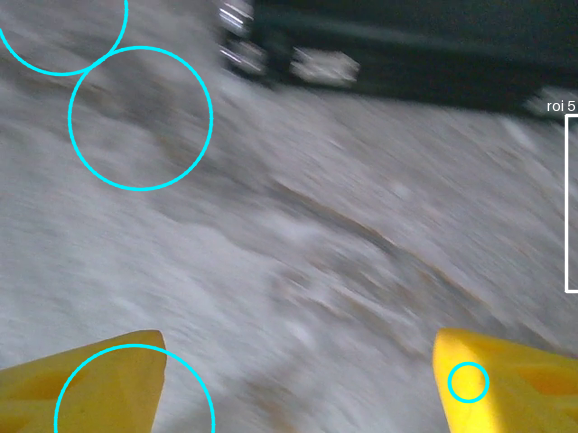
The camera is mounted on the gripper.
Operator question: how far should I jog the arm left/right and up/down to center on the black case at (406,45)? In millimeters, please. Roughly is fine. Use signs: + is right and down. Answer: (+64, -74)
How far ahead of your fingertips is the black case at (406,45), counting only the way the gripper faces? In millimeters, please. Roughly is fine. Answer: 166
